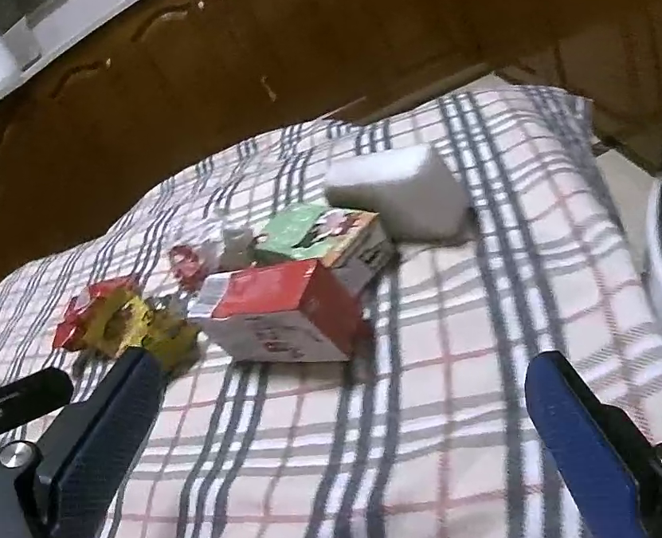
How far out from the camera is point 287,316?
0.232 meters

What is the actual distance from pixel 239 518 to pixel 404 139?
0.305 meters

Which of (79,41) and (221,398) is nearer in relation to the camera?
(221,398)

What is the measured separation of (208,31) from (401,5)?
605mm

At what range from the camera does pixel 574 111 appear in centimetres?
38.6

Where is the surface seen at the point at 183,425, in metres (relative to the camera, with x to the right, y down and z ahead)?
(-0.086, 0.093, 0.272)

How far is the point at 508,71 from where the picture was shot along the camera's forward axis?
1.331m

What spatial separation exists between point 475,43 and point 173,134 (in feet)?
3.433

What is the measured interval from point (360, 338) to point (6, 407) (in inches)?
6.97

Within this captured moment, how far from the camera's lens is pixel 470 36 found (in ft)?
4.719

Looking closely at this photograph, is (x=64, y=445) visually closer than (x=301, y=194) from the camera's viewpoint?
Yes

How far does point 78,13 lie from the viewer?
1.684 meters

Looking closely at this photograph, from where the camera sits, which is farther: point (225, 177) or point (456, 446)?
point (225, 177)

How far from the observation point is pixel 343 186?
0.957 feet

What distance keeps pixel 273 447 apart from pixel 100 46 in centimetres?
151.5

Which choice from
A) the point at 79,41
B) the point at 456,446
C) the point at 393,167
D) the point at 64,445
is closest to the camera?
the point at 64,445

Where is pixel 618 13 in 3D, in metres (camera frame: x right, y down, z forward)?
(0.500, -0.428, 0.661)

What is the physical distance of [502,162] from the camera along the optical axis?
306 mm

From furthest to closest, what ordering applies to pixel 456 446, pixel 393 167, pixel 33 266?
pixel 33 266 > pixel 393 167 > pixel 456 446

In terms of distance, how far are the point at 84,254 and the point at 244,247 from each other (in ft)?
1.070

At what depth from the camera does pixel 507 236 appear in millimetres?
258

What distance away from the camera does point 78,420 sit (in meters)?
0.082

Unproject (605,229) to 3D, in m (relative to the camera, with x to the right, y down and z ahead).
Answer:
(0.134, -0.016, 0.214)
